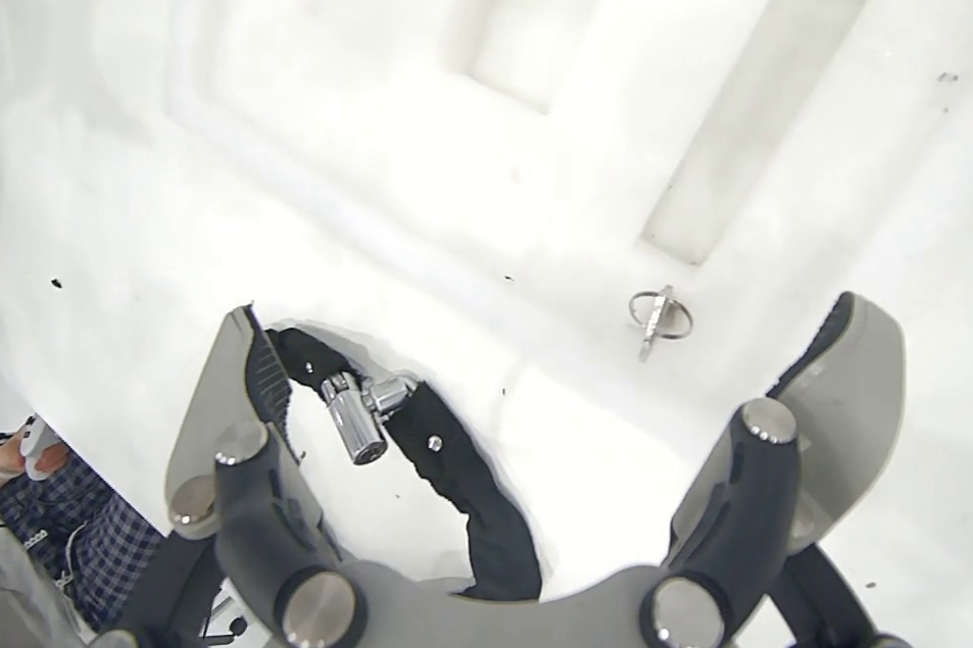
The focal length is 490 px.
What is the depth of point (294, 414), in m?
0.31
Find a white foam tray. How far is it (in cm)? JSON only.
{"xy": [394, 188], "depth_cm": 19.8}
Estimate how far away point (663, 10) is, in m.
0.15
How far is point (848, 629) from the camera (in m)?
0.07
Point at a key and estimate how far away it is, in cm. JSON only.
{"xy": [660, 317], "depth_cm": 16.5}
